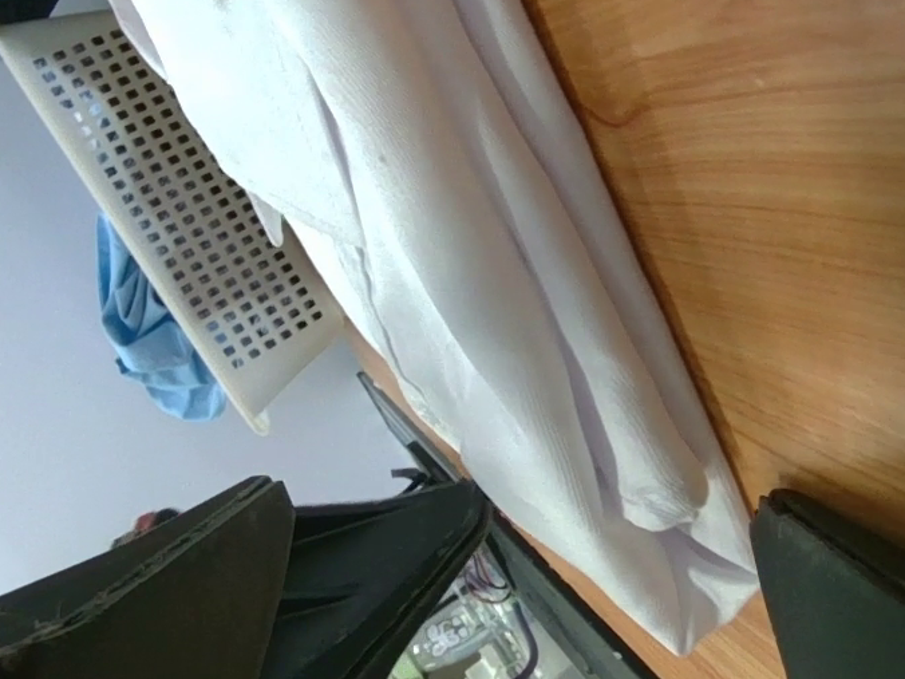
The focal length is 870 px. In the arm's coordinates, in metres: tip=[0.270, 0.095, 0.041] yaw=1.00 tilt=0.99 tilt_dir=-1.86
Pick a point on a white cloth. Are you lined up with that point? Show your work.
White cloth: at (343, 38)
Going straight down, the gripper lands at: (563, 468)
Gap right in the image ≈ -0.051 m
Gap up in the image ≈ 0.057 m
Image right, in the arm's axes = (cos(yaw), sin(yaw)) = (cos(1.00), sin(1.00)) = (0.540, 0.841)
Image up, in the arm's axes = (-sin(yaw), cos(yaw)) = (-0.841, 0.540)
Move = gap right * image right + gap up * image up = -0.051 * (0.540, 0.841) + 0.057 * (-0.841, 0.540) = (-0.075, -0.012) m
New position = tip + move = (0.270, 0.095) + (-0.075, -0.012) = (0.195, 0.083) m
Length of the move = sqrt((-0.075)^2 + (-0.012)^2) = 0.076 m
Lined up (within 0.02 m)? 0.076 >= 0.02, so no
